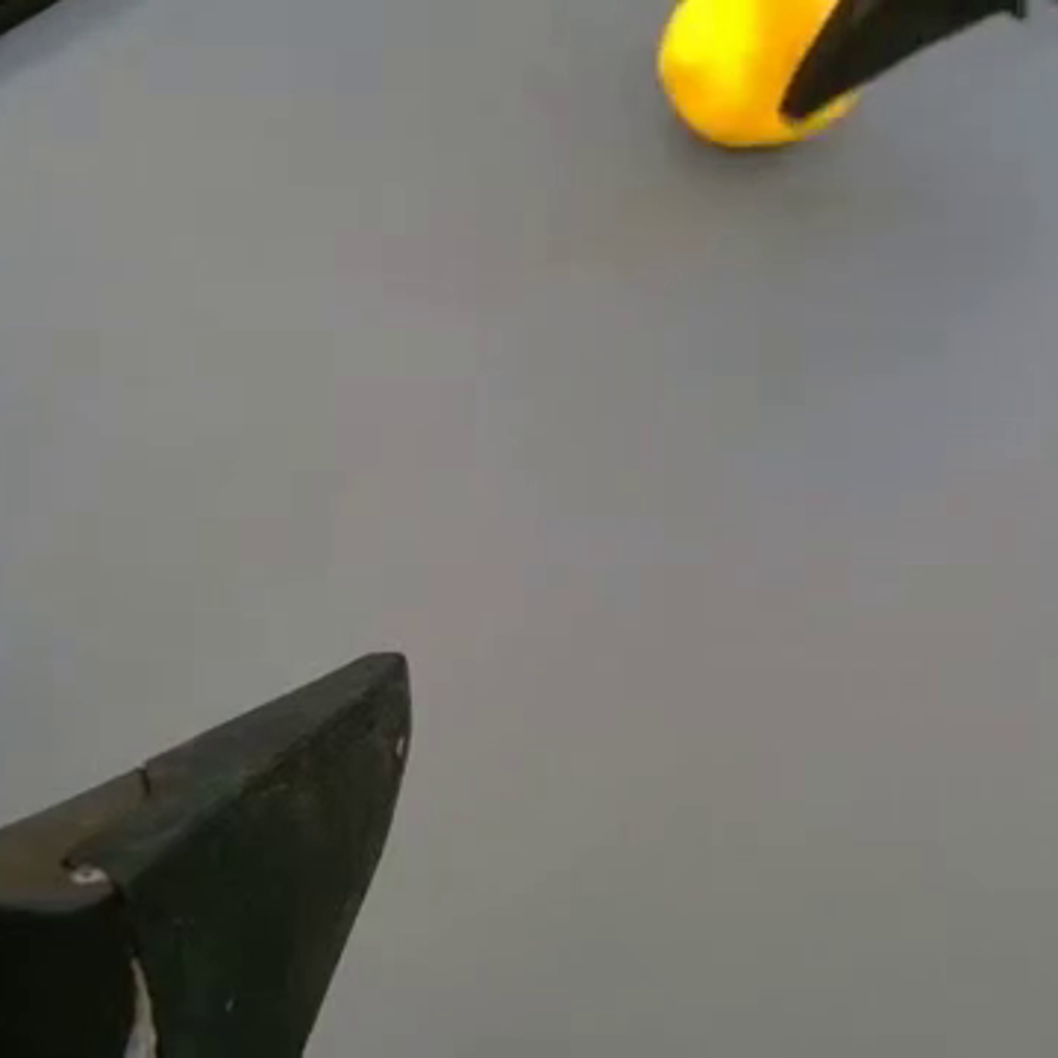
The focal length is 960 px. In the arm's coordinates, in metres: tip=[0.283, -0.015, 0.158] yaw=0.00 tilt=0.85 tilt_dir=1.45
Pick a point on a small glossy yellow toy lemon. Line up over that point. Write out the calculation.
Small glossy yellow toy lemon: at (739, 42)
Spot straight below the gripper: (577, 905)
Offset right in the picture ≈ 0.043 m
Offset up in the picture ≈ 0.280 m
Picture right, in the arm's axes = (cos(yaw), sin(yaw)) = (cos(0.00), sin(0.00)) = (1.000, 0.000)
Picture up, in the arm's axes = (-sin(yaw), cos(yaw)) = (0.000, 1.000)
Move = offset right * picture right + offset up * picture up = 0.043 * (1.000, 0.000) + 0.280 * (0.000, 1.000) = (0.043, 0.280) m
Goal = tip + move = (0.283, -0.015) + (0.043, 0.280) = (0.326, 0.265) m
Distance to move = sqrt(0.043^2 + 0.280^2) = 0.283 m
Lined up already (within 0.02 m)? 0.283 >= 0.02, so no
